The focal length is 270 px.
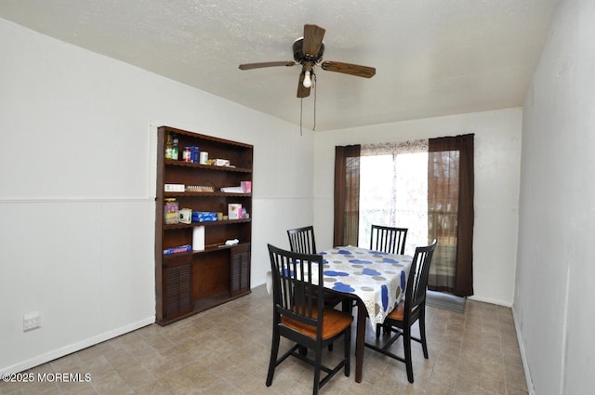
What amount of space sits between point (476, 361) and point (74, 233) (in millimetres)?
3498

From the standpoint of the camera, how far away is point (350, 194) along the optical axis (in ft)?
14.8

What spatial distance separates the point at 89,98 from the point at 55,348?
2067 mm

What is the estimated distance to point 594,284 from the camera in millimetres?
934

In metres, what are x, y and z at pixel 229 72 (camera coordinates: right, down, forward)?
(-0.67, -1.22, 2.61)

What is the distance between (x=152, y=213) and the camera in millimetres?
2693

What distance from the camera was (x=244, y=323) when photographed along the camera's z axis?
9.10ft

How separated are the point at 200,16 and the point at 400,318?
2.57 meters

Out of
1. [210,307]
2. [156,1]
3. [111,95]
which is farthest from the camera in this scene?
[210,307]

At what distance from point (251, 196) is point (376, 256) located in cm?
178

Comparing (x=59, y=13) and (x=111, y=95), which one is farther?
(x=111, y=95)

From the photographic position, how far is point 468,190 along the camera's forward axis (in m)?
3.52

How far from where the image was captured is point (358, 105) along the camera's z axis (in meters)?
3.43

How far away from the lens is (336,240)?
4641mm

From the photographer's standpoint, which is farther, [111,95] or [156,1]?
[111,95]

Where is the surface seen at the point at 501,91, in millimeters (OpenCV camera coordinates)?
(2193, -1139, 2859)

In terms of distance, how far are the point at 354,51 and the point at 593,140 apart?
1624 mm

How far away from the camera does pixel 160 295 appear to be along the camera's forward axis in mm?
2686

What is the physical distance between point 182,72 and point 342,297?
2.61 meters

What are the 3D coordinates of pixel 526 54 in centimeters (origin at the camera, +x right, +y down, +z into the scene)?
(181, -113, 210)

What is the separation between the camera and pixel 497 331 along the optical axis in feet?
8.89

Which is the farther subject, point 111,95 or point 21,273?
point 111,95

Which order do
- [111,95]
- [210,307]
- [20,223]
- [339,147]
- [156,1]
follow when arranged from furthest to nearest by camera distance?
1. [339,147]
2. [210,307]
3. [111,95]
4. [20,223]
5. [156,1]
